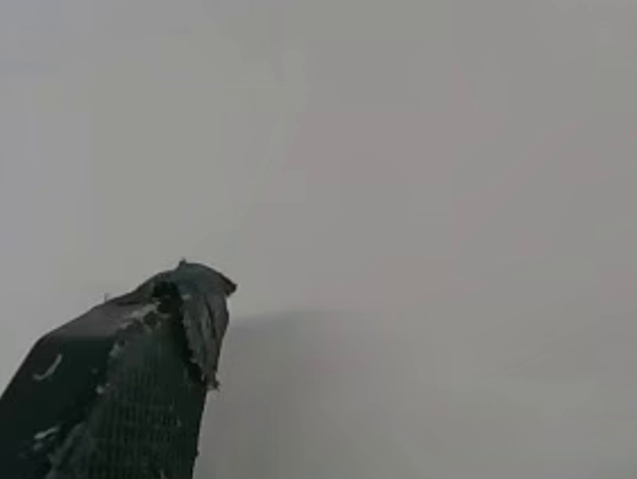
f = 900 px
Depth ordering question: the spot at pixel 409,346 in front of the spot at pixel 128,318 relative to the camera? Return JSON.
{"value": false}
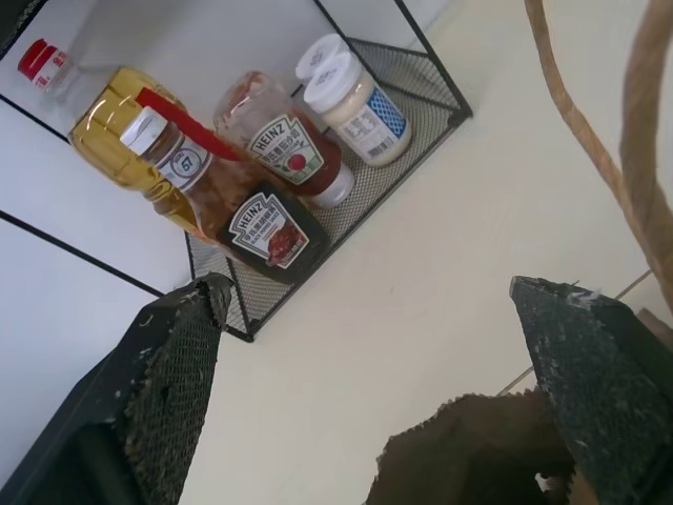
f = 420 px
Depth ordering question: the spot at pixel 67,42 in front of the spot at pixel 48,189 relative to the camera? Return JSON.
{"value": true}
